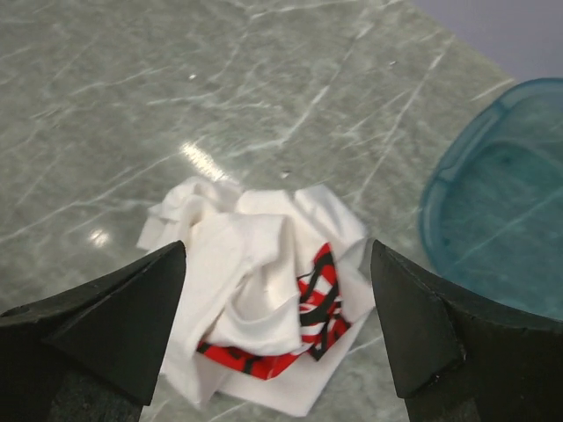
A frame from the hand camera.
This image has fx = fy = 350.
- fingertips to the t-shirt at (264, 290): 15.5 cm.
